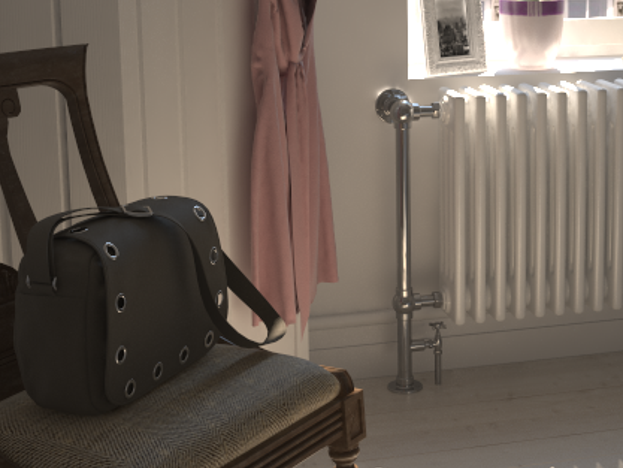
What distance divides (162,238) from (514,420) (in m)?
1.32

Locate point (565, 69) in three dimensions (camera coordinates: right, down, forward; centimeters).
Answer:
(60, -39, 307)

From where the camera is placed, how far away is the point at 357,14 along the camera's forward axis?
2.90 metres

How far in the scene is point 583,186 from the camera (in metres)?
2.93

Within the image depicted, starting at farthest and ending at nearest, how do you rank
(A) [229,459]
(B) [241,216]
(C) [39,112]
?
(B) [241,216] > (C) [39,112] > (A) [229,459]

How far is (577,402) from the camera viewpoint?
2.92 m

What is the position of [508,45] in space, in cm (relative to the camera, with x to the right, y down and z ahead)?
(47, -44, 307)

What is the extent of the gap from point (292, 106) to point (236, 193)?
7.6 inches

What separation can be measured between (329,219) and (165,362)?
39.8 inches

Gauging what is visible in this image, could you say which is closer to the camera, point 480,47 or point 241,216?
point 241,216

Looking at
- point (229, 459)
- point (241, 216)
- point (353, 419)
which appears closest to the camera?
point (229, 459)

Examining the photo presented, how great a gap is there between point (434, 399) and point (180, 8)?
3.70ft

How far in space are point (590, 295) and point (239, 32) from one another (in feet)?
3.61

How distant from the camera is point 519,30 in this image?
3.03 m

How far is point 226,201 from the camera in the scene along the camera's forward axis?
248cm

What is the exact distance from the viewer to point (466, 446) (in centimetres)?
272

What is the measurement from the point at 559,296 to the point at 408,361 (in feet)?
1.22

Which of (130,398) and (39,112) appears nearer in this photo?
(130,398)

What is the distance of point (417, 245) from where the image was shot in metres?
3.07

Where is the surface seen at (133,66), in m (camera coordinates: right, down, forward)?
(-0.30, -0.28, 2.23)

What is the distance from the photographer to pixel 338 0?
9.48 ft

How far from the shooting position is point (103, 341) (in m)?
1.66

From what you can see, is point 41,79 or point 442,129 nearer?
point 41,79
